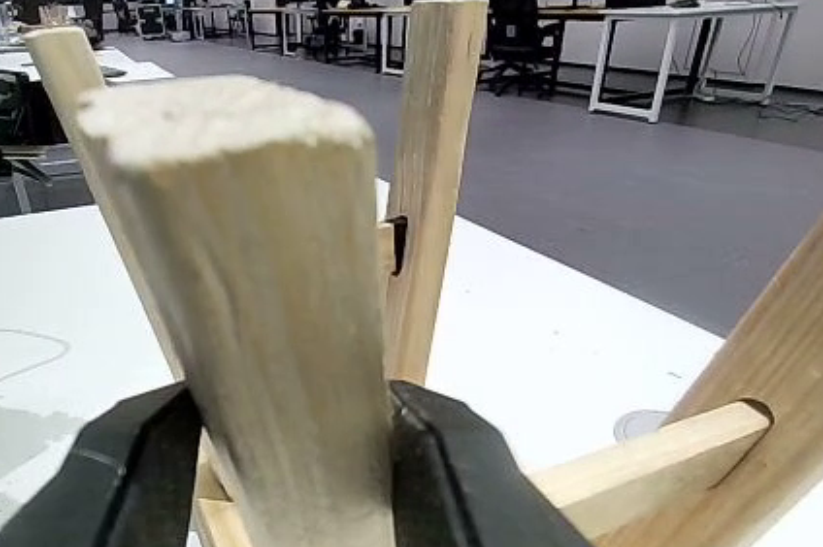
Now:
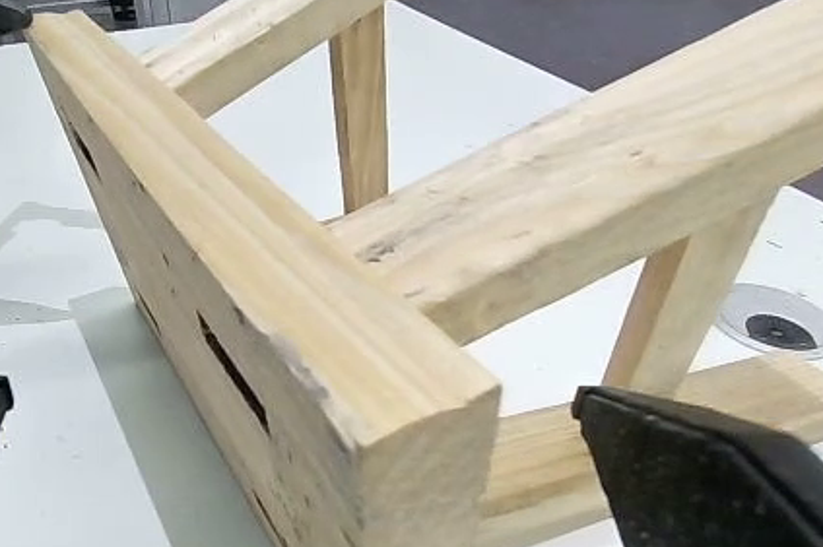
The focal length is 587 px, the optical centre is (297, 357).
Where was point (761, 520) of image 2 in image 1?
on the gripper
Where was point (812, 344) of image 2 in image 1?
hidden
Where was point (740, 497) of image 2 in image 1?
on the gripper
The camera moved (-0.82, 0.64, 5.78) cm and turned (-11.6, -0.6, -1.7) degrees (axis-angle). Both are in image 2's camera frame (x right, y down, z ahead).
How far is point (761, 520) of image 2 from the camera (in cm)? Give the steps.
Match in image 1: it moves with the camera, so can't triangulate
Estimated depth ≈ 6.1 cm
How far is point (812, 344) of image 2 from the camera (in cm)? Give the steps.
Match in image 1: hidden, so can't triangulate
Estimated depth ≈ 27.5 cm
